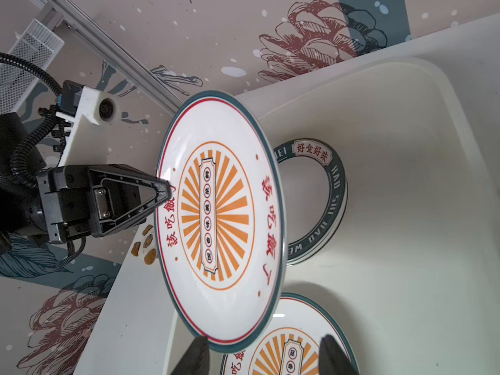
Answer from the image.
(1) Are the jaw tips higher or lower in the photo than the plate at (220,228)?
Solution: The jaw tips are lower in the photo.
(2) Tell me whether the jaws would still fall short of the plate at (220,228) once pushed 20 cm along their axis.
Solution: no
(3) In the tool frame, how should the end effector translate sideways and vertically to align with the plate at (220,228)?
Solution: Move the gripper 3.1 cm left and 2.1 cm down.
